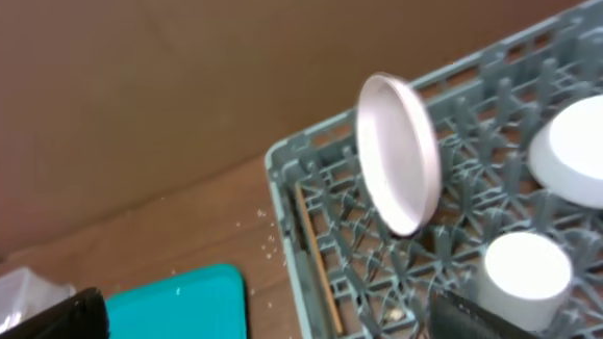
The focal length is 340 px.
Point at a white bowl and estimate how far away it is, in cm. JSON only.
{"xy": [572, 154], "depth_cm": 32.7}
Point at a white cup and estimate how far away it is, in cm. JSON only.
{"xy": [525, 270], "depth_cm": 27.1}
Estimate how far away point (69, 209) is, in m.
0.753
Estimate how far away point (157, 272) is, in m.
0.610
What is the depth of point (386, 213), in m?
0.390
